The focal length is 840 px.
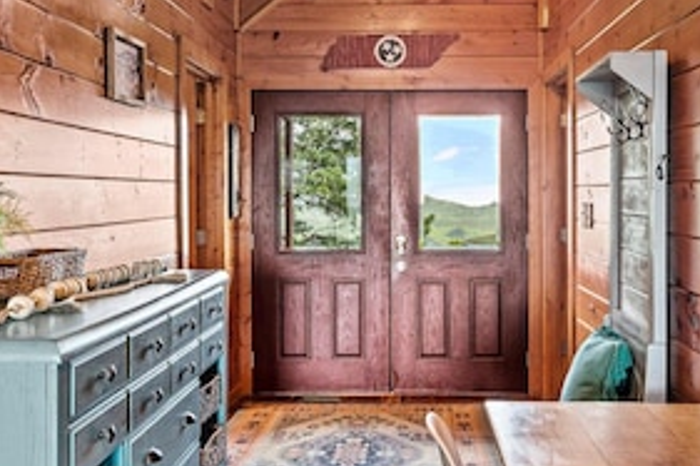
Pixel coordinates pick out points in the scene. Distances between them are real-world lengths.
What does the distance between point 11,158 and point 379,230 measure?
10.9 feet

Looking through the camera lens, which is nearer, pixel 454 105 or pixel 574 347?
pixel 574 347

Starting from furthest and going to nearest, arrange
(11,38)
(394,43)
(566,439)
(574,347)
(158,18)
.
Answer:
(394,43)
(574,347)
(158,18)
(11,38)
(566,439)

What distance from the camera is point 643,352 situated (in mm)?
2599

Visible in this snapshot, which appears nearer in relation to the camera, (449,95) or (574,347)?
(574,347)

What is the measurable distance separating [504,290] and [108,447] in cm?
382

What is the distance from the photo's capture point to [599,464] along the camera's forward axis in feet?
5.43

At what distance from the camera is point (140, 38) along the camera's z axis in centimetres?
349

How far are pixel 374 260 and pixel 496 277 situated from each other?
805mm

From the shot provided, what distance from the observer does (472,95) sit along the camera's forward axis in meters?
5.42

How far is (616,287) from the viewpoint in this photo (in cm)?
304

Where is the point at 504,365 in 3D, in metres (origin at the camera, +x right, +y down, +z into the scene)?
(1.02, 0.86, 5.50)

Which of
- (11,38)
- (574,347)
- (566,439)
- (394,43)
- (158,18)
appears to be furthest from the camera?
(394,43)

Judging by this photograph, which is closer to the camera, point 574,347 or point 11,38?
point 11,38

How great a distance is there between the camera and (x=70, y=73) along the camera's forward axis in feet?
9.10

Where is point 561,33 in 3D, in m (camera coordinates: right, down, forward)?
(1.19, -1.12, 4.58)

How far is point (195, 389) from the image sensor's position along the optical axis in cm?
275

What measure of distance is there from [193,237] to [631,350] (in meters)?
2.69

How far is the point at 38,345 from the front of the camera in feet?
5.52

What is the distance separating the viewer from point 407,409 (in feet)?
17.0

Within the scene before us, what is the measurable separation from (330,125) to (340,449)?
214 cm

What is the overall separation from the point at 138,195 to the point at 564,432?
7.18ft

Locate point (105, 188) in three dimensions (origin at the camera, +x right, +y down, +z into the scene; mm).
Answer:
(-891, -170, 3129)
